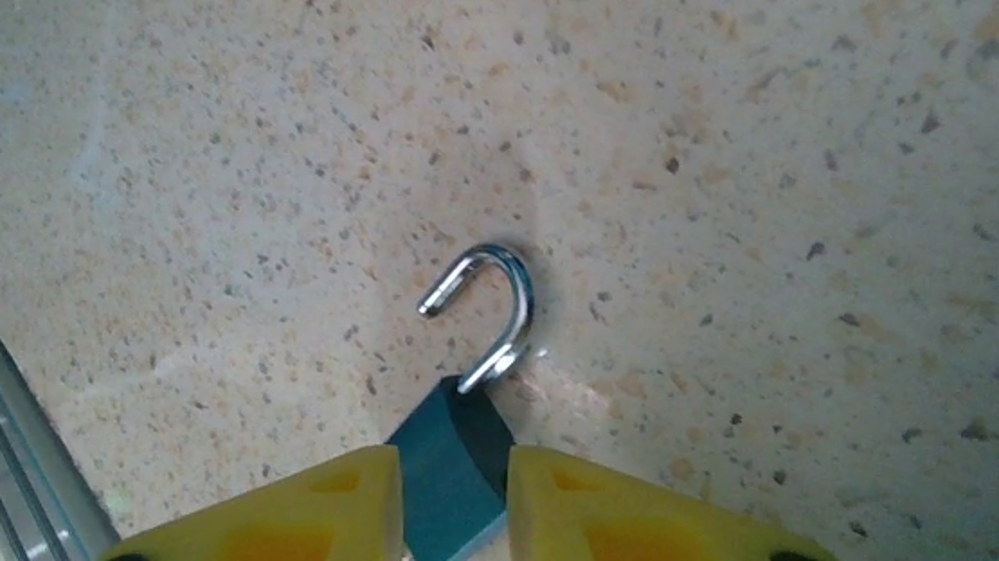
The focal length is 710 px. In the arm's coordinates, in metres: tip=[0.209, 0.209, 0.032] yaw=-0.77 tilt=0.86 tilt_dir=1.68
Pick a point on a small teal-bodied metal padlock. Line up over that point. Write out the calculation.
Small teal-bodied metal padlock: pixel (454, 441)
Where the gripper would land: (561, 441)
Offset right in the picture: about -0.013 m
Offset up in the picture: about 0.000 m
Picture right, in the arm's axes = (cos(yaw), sin(yaw)) = (cos(-0.77), sin(-0.77)) = (0.718, -0.696)
Picture up, in the arm's axes = (-sin(yaw), cos(yaw)) = (0.696, 0.718)
Move = offset right * picture right + offset up * picture up = -0.013 * (0.718, -0.696) + 0.000 * (0.696, 0.718) = (-0.009, 0.009) m
Target = tip + move = (0.209, 0.209) + (-0.009, 0.009) = (0.200, 0.218) m
Distance to move = sqrt((-0.009)^2 + 0.009^2) = 0.013 m
Lined up to begin with (within 0.02 m)? 0.013 < 0.02, so yes
